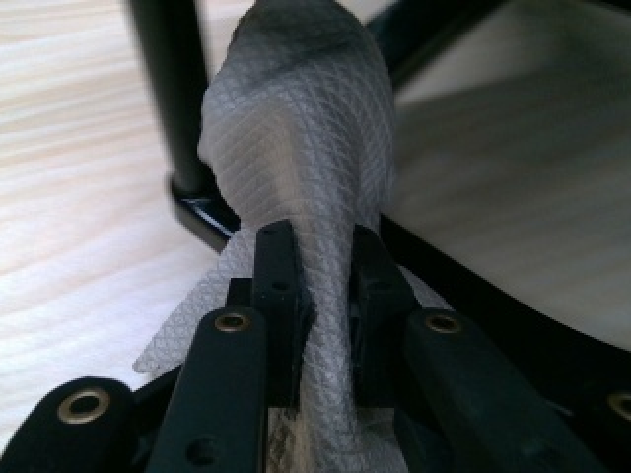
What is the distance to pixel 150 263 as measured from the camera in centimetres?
13.1

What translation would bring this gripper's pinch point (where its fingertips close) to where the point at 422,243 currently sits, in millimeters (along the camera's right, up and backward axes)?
(32, 4, -19)

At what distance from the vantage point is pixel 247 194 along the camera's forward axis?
94mm

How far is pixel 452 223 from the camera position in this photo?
146mm

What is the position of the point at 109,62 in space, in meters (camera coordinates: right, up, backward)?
(-0.093, 0.079, -0.184)

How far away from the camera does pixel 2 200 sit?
0.459 feet

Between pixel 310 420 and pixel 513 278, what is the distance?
0.091 metres

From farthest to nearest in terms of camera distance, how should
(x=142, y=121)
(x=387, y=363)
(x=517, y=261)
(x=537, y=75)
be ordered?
(x=537, y=75), (x=142, y=121), (x=517, y=261), (x=387, y=363)

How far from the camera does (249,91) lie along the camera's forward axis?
3.25 inches

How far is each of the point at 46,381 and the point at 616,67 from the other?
0.251 m

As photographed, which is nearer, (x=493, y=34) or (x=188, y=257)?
(x=188, y=257)

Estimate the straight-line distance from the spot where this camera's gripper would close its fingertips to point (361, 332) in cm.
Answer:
4.0

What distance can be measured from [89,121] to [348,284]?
0.453 ft

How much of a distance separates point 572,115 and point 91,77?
0.201 m

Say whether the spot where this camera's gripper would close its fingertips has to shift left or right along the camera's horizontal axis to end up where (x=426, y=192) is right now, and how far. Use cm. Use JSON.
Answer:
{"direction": "right", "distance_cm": 3.9}

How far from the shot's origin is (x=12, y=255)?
5.07 inches

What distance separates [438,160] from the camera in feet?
0.528

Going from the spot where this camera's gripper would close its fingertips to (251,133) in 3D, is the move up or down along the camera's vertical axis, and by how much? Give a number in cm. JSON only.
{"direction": "up", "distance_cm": 2.7}

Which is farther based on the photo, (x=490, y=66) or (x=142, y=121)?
(x=490, y=66)

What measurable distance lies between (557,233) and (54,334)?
0.160 meters

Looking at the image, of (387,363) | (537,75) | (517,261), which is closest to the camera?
(387,363)

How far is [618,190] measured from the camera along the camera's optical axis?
0.527ft

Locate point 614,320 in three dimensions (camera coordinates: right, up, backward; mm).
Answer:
(86, -24, -132)

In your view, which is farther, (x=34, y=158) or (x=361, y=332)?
(x=34, y=158)

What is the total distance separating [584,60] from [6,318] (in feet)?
0.820

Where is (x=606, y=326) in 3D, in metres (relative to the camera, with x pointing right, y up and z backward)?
(0.083, -0.026, -0.131)

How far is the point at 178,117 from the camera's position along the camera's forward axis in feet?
0.320
